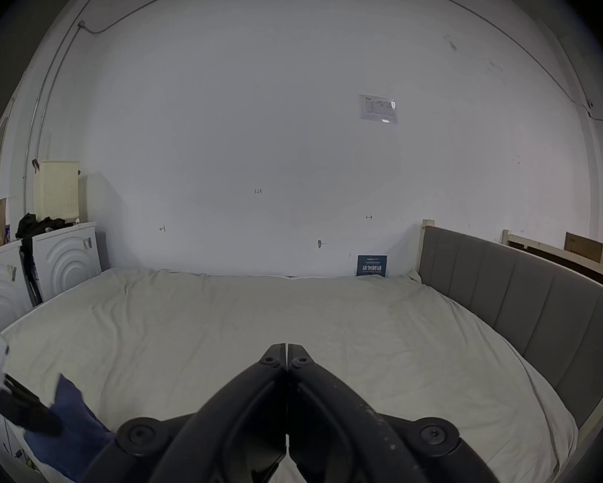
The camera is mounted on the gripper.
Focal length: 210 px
What's the range from the camera to point (x=129, y=254) (centimetres)?
Answer:
around 116.9 centimetres
Between point (x=129, y=254) and point (x=438, y=243), how far is it (centimetres)?
Answer:
around 190.5 centimetres
Are the camera and point (x=144, y=172) separated by more than 50 centimetres? Yes or no?
Answer:
yes
How far back from the lens is point (x=282, y=76) (centimetres)?
Answer:
around 97.9 centimetres
Point (x=371, y=321) vs point (x=438, y=243): is the first one farther from the camera? Yes or no?
Answer:
no
Point (x=373, y=141) — depth (centimetres)?
Answer:
around 104.9 centimetres
Calculate the distance from point (x=282, y=76) to point (x=373, y=141). (Unit: centimetres)
Answer:
around 64.6 centimetres
What's the depth to point (x=354, y=276) (centimetres)?
Answer:
around 112.4 centimetres
